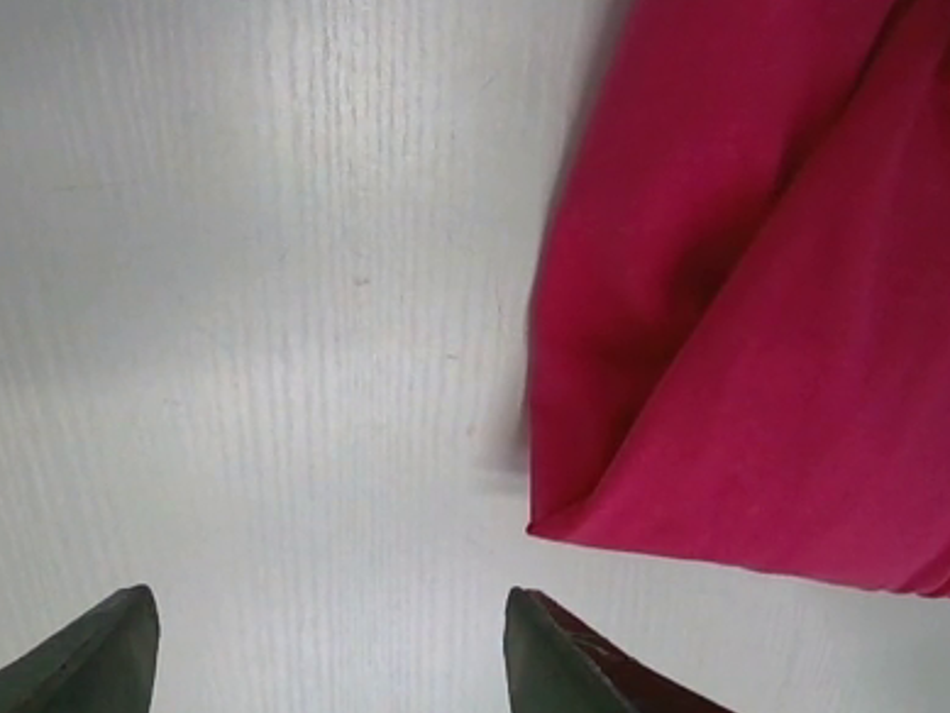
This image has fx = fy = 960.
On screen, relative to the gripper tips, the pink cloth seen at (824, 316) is higher.
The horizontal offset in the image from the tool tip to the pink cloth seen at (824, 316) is 123 mm to the right.
